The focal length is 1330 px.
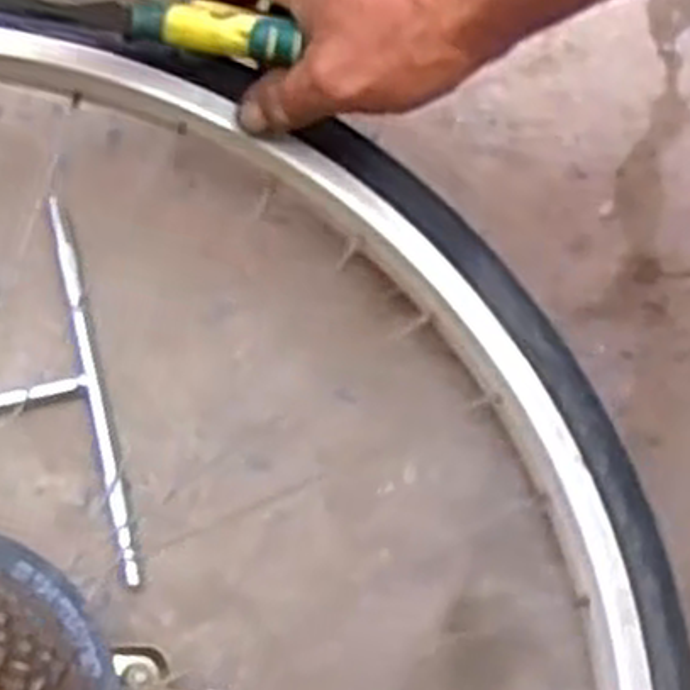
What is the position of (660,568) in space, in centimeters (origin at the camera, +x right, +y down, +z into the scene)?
(12.8, 9.1, 54.4)

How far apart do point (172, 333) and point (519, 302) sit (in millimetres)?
162

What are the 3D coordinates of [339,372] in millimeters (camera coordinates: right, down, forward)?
(-2, 12, 612)

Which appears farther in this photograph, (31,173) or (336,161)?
(31,173)

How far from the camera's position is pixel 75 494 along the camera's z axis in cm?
58.6

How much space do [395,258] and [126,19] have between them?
156mm

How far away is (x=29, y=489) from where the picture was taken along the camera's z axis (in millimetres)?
584

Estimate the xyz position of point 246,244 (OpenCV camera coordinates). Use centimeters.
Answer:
(-4.8, -4.8, 64.0)

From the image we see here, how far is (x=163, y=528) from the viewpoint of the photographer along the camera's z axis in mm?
581

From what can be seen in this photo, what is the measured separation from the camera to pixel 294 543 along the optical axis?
58.1 centimetres

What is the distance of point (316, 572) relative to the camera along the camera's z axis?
57.7 centimetres

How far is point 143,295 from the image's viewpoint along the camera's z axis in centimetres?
62.1

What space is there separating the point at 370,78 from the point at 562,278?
17.9 centimetres

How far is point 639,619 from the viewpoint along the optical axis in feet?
1.760

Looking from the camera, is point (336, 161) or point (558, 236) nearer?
point (336, 161)

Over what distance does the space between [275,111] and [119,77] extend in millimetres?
77

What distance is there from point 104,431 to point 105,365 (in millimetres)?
32

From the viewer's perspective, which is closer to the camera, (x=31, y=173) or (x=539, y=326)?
(x=539, y=326)

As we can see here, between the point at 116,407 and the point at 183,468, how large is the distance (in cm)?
4.1

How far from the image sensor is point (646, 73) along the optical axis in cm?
67.8

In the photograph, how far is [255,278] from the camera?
0.631m
